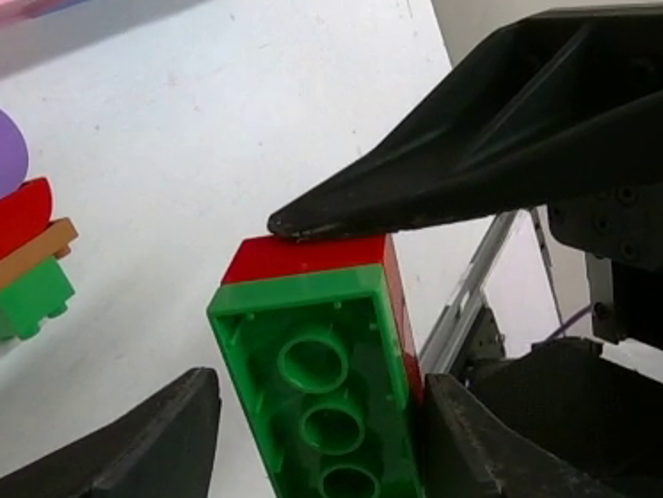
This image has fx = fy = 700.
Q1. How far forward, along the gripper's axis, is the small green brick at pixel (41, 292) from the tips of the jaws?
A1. 102mm

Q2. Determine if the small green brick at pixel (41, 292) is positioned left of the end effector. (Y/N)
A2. Y

